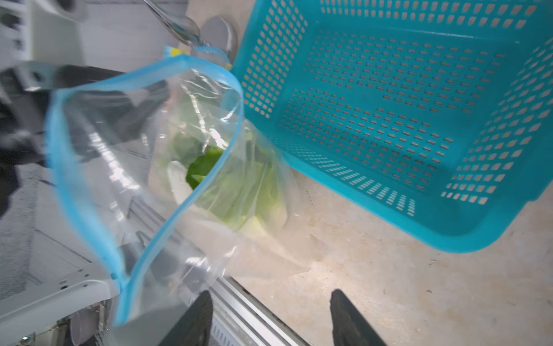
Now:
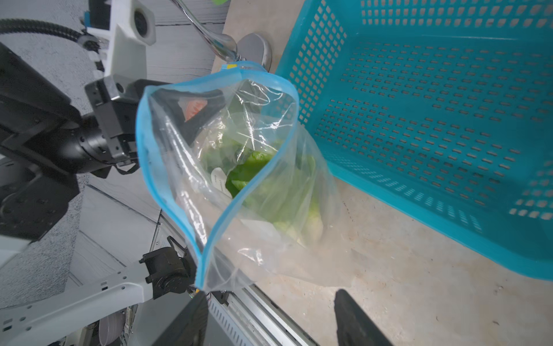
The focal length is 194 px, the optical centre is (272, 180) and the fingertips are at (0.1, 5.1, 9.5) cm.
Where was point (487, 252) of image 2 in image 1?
[414, 234]
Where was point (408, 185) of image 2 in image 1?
[361, 173]
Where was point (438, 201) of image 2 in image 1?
[385, 187]
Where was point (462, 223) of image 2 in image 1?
[397, 209]
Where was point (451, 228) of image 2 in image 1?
[390, 214]
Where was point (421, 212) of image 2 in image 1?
[363, 200]
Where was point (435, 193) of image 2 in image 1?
[384, 179]
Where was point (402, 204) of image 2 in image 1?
[349, 193]
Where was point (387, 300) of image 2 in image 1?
[344, 278]
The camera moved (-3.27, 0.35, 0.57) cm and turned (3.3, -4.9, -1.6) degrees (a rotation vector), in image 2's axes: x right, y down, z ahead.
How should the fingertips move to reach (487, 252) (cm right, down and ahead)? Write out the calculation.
Same point in image 1: (414, 234)
Lens distortion: small
Corrected for the turn = (414, 234) rotated by (-3.3, 4.9, 1.6) degrees = (443, 255)
Shift in x = 443 - 487 = -44 px
Pixels from centre = 443 - 272 = 171 px
Depth = (focal length * move right - pixels from centre * move ahead) / shift = (194 * (-3.27) - 171 * 0.57) / (-44) = (-634.38 - 97.47) / (-44) = -731.85 / (-44) = 16.6 cm
Right of the camera ≈ 18.5 cm
Down from the camera ≈ 5.7 cm
Offset = (right, down, depth) - fingertips = (18.5, 5.7, 16.6) - (0.1, 5.1, 9.5) = (18.4, 0.6, 7.1) cm
Would closing now pinch that exact spot? no
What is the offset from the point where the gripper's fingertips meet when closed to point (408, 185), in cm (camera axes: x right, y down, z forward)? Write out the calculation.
Same point in image 1: (361, 173)
Lens distortion: small
Corrected for the turn = (361, 173) rotated by (-3.3, 4.9, 1.6) degrees = (382, 187)
Shift in x = 382 - 408 = -26 px
Pixels from centre = 382 - 272 = 110 px
Depth = (focal length * move right - pixels from centre * move ahead) / shift = (194 * (-3.27) - 110 * 0.57) / (-26) = (-634.38 - 62.7) / (-26) = -697.08 / (-26) = 26.8 cm
Right of the camera = (x - centre x) * depth / focal length = (408 - 272) * 26.8 / 194 = 18.8 cm
Down from the camera = (y - centre y) * depth / focal length = (185 - 180) * 26.8 / 194 = 0.7 cm
Offset = (right, down, depth) - fingertips = (18.8, 0.7, 26.8) - (0.1, 5.1, 9.5) = (18.7, -4.4, 17.3) cm
Would closing now pinch that exact spot? no
